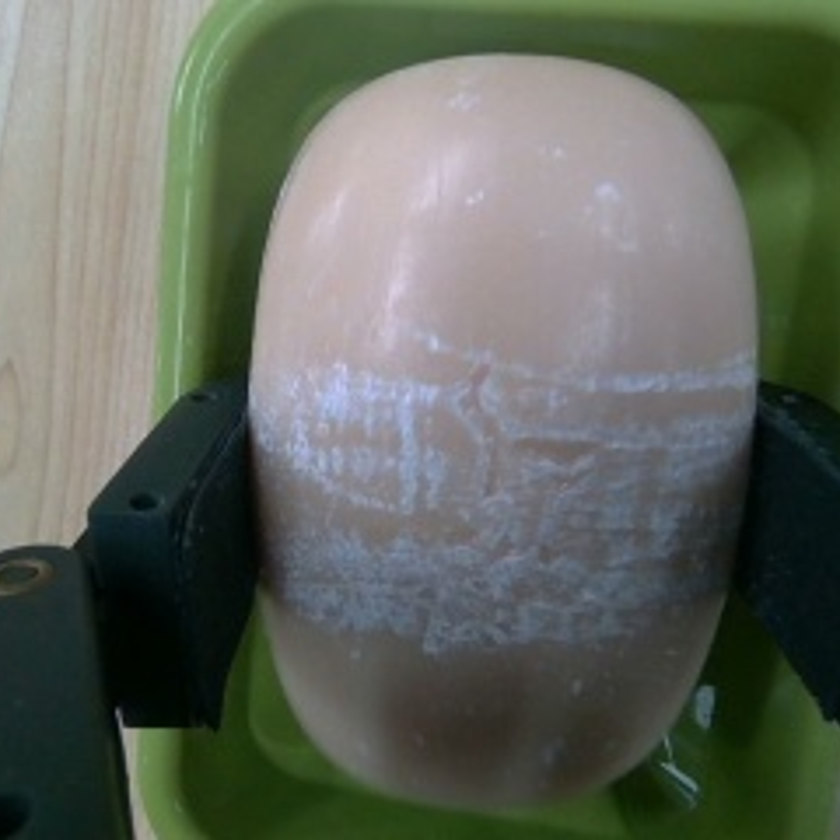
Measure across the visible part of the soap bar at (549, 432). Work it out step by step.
True size ≈ 4.7 cm
Edge pixels: (253, 432), (747, 432)
Size in the image = 747 − 253 = 494 px
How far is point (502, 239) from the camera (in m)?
0.06
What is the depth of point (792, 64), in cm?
8.9
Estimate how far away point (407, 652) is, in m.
0.07
